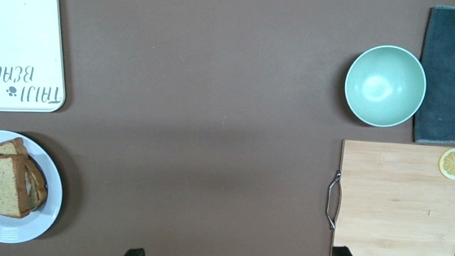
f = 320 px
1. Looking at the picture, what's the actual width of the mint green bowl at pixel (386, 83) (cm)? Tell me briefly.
Maybe 13.4 cm.
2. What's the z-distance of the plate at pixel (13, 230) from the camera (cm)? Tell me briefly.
61.0 cm.
